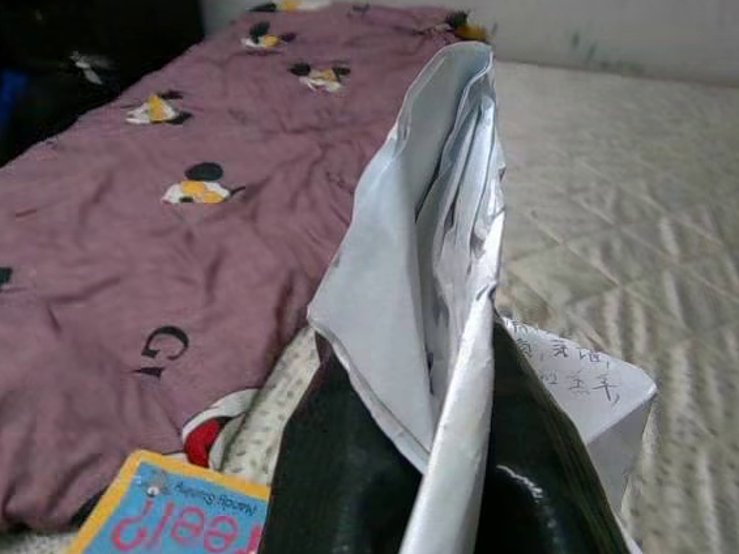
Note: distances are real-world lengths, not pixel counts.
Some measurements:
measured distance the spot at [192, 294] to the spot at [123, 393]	14 cm
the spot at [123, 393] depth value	46 cm
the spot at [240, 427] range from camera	48 cm
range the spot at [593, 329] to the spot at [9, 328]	56 cm
